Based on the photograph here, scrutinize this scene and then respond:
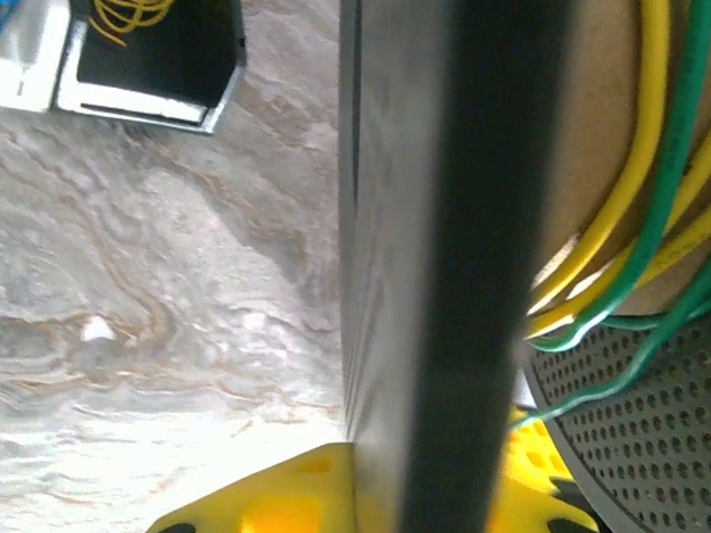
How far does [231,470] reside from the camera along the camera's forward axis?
43.2 cm

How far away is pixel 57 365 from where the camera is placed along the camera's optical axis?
0.345 metres

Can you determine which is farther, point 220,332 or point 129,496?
point 220,332

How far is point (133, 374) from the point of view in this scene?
38.0 centimetres

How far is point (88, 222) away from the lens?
1.204 feet

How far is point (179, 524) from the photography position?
6.4 cm

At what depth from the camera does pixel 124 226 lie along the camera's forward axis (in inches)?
15.15

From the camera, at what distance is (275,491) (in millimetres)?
72

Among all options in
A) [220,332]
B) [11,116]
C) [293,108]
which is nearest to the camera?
[11,116]

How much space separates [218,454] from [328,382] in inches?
5.21

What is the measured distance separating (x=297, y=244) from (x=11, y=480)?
0.288 m

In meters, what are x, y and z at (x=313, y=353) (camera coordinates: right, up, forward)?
(-0.041, -0.084, 0.507)

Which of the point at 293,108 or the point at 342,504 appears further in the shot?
the point at 293,108

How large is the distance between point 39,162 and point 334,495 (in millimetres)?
363

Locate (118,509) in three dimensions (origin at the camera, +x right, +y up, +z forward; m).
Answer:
(-0.167, -0.172, 0.364)

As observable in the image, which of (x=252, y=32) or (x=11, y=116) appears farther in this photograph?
(x=252, y=32)

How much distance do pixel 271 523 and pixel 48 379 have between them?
1.083ft

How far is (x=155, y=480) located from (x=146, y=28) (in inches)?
13.61

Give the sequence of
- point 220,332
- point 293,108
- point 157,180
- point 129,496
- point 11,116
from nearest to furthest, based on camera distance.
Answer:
point 11,116
point 129,496
point 157,180
point 220,332
point 293,108

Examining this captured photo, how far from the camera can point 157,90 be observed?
1.211ft

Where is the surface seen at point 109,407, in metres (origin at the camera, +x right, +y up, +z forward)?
(-0.174, -0.100, 0.366)

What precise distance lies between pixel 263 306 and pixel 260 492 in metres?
0.405

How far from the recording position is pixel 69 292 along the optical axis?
354 mm
